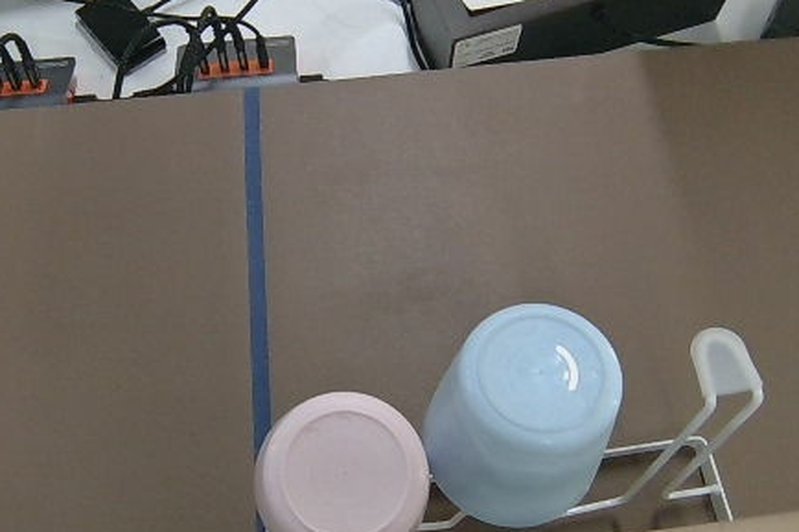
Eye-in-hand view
What would you say the width of the cup at <521, 411> is? I need it in cm. Just the number.
6.2
Depth to the cup at <521, 411>, please. I need it in cm. Just the number.
29.5
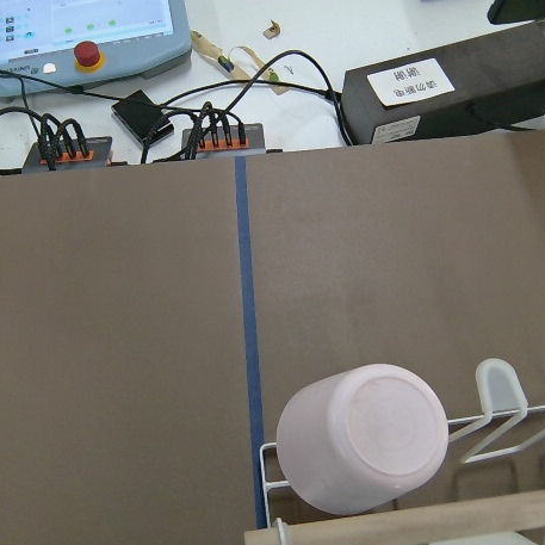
Depth to the wooden rod at <408, 527>, please. I need it in cm. Just the number.
21.4
